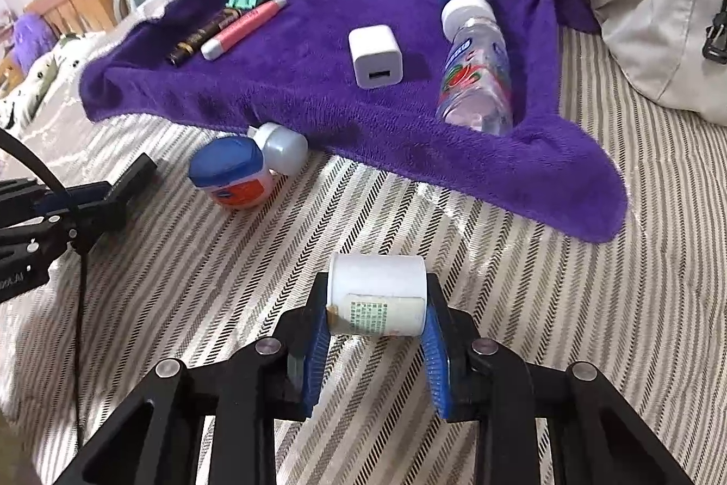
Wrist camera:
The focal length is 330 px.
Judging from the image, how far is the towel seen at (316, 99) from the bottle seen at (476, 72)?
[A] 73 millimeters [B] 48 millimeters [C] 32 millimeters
A
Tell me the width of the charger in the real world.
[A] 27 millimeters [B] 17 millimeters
A
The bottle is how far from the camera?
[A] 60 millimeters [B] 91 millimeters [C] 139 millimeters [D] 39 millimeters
C
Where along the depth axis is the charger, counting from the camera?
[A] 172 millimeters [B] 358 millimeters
A
